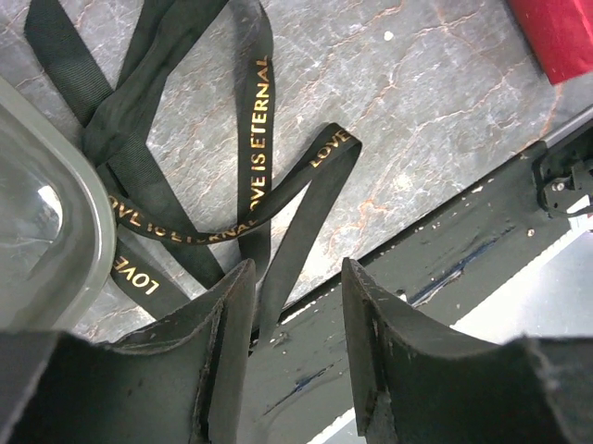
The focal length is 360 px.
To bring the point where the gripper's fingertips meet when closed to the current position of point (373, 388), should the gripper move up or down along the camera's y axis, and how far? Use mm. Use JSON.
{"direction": "down", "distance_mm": 19}

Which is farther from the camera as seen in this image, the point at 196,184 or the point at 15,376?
the point at 196,184

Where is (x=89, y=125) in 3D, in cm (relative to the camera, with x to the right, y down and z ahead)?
(-12.4, -5.7, 20.9)

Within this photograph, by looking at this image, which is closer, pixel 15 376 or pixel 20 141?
pixel 15 376

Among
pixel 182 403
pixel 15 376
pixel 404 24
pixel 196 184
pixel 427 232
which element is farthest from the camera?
pixel 427 232

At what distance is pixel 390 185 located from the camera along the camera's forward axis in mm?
306

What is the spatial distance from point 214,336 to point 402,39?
282 mm

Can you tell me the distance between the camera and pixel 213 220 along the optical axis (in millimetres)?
255

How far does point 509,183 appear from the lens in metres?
0.357

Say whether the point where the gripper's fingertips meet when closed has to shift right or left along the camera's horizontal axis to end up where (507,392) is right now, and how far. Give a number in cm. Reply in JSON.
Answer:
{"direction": "right", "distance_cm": 2.2}

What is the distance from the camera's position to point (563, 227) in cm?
39.8

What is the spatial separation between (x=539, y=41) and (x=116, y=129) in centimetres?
34.9

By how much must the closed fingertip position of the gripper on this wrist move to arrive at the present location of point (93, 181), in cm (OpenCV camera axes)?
(-9.5, -3.8, 1.7)

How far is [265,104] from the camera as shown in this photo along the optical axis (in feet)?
0.812

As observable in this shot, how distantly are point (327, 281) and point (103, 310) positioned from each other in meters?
0.166

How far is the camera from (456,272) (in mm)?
349

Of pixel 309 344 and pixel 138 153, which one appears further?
pixel 309 344

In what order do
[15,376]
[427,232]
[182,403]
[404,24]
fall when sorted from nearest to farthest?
[15,376] < [182,403] < [404,24] < [427,232]

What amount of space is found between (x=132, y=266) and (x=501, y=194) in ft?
1.099

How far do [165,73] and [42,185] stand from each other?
0.324ft

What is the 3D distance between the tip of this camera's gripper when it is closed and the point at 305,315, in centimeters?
15.8

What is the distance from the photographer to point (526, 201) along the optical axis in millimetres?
368

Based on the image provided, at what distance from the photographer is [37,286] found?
0.714 feet

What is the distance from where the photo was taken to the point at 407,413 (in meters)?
0.062

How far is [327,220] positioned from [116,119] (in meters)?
0.162

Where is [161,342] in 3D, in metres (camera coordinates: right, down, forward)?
(-0.027, 0.023, 0.069)

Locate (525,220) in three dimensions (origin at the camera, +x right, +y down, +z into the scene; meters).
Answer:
(0.232, -0.003, 0.372)
